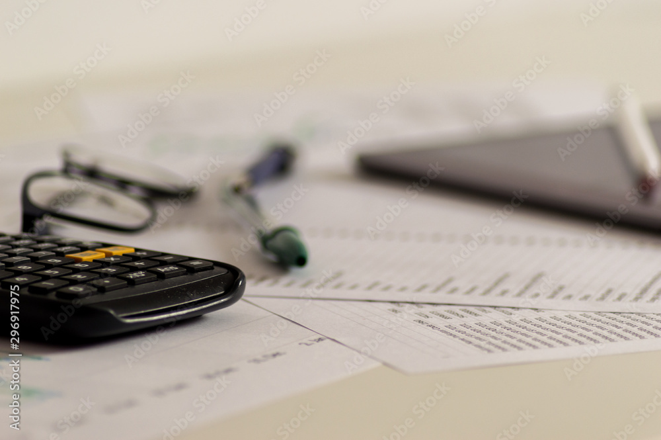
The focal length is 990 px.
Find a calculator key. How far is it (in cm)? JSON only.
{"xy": [86, 255], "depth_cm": 34.9}
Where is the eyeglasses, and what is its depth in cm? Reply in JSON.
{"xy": [98, 192], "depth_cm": 44.2}
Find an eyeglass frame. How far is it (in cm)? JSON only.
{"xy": [104, 180], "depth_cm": 47.1}
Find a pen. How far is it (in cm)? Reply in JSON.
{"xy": [253, 216], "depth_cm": 44.5}
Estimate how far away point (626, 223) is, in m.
0.43
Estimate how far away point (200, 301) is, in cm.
33.5
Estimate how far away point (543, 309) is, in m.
0.35
